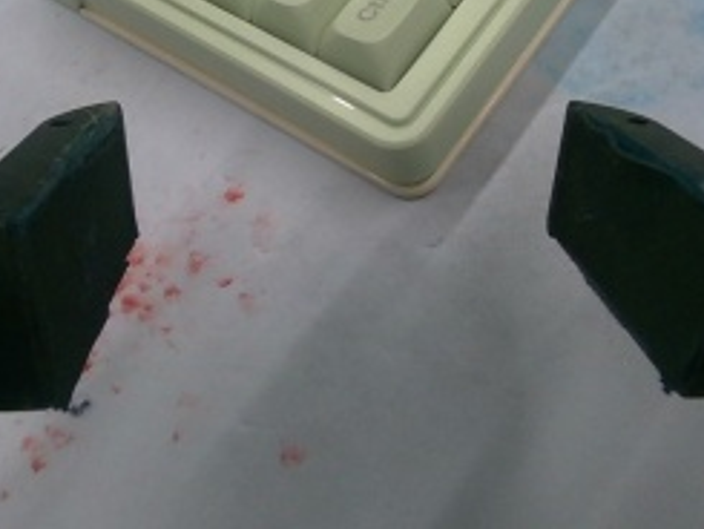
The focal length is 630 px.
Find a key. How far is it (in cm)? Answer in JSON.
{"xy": [389, 21], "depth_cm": 11.8}
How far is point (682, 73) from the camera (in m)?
0.127
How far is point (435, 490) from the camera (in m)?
0.107
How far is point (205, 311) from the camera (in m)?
0.135
